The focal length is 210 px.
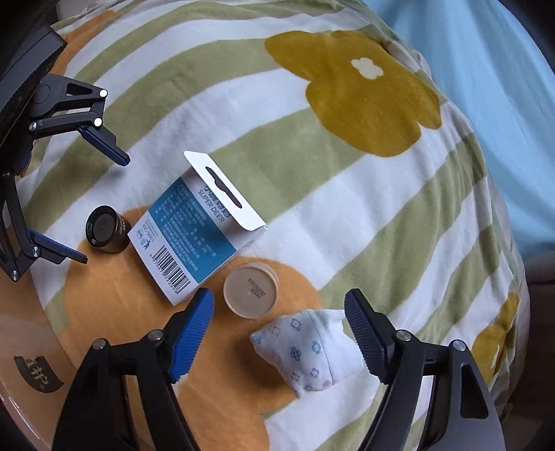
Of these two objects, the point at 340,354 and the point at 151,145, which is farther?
the point at 151,145

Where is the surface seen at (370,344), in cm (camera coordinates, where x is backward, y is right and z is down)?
(-7.7, 4.0, 4.6)

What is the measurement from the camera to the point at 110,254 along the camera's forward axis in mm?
145

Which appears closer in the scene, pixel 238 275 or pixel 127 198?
pixel 238 275

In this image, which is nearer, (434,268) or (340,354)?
(340,354)

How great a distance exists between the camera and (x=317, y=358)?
0.116 metres

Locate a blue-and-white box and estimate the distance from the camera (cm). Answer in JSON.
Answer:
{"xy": [198, 239], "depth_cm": 12.9}

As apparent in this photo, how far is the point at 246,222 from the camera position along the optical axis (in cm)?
11.1

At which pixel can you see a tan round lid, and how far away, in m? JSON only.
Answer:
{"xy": [250, 290], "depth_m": 0.127}

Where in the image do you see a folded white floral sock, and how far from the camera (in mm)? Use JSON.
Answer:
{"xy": [309, 352], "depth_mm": 116}

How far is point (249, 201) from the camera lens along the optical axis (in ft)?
0.516

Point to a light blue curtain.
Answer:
(503, 87)

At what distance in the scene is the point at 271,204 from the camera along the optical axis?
0.160m

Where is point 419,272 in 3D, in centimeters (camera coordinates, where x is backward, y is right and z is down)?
(-18.5, 14.8, 3.7)

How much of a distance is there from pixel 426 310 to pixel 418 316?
0.054 ft

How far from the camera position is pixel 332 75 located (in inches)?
7.77

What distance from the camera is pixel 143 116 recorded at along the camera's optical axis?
0.497ft

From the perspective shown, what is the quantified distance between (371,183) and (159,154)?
0.646 feet

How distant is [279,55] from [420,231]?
26.1 centimetres

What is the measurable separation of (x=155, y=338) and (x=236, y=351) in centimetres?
9.6

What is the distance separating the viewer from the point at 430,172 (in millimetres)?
201
